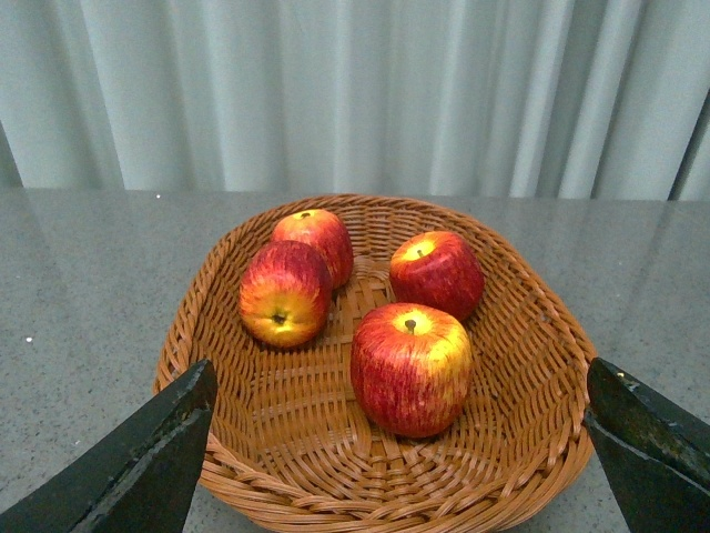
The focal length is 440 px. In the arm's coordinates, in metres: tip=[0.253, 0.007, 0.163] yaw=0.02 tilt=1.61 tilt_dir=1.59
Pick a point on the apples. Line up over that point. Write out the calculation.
Apples: pixel (411, 368)
Where the gripper would land: below the image
Gap right in the image ≈ 0.023 m
Gap up in the image ≈ 0.098 m
Image right, in the arm's axes = (cos(yaw), sin(yaw)) = (cos(0.02), sin(0.02)) = (1.000, 0.020)
Image up, in the arm's axes = (-sin(yaw), cos(yaw)) = (-0.020, 1.000)
Move = gap right × image right + gap up × image up = 0.023 × (1.000, 0.020) + 0.098 × (-0.020, 1.000) = (0.021, 0.098) m
New position = tip + move = (0.253, 0.007) + (0.021, 0.098) = (0.274, 0.105) m
Distance to move = √(0.021² + 0.098²) = 0.100 m
Lined up already (within 0.02 m)? 0.100 ≥ 0.02, so no
